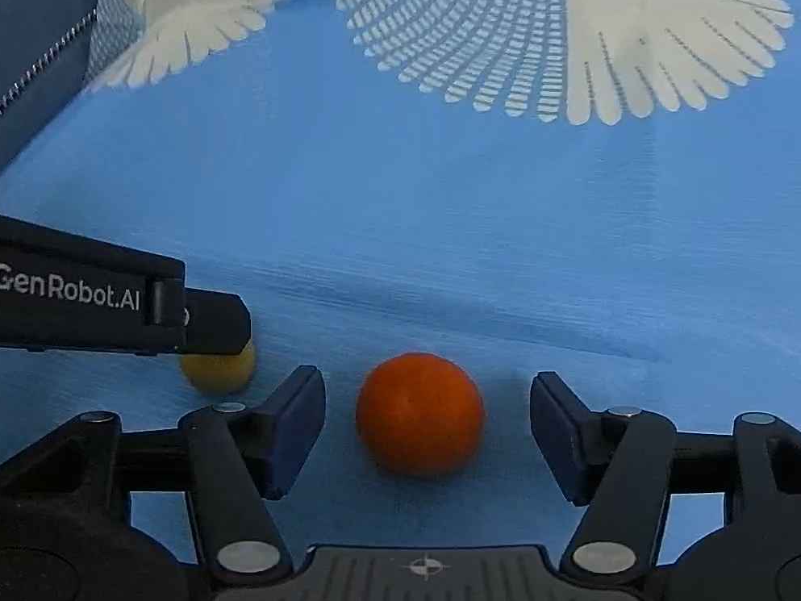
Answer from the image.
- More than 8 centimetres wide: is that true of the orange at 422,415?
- nope
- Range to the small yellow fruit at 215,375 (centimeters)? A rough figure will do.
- approx. 19 centimetres
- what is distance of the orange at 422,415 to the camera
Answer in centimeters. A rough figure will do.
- approx. 16 centimetres
